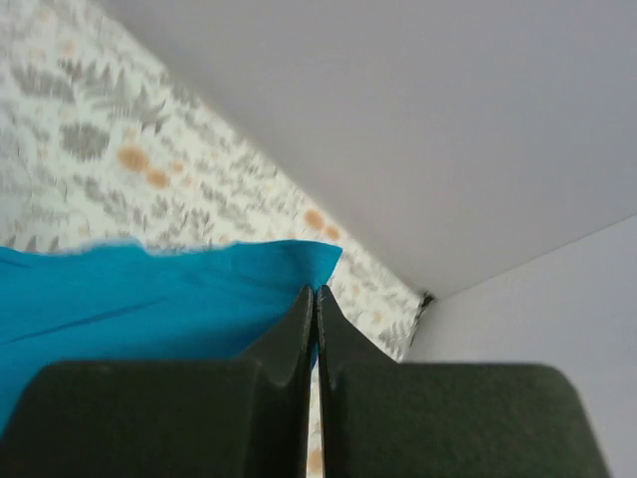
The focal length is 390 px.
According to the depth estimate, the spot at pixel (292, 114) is 64 cm from the camera.
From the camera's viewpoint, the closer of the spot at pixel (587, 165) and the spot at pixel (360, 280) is the spot at pixel (587, 165).
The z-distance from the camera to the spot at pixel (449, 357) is 62 cm.
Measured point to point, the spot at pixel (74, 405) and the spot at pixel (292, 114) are 64 cm apart.
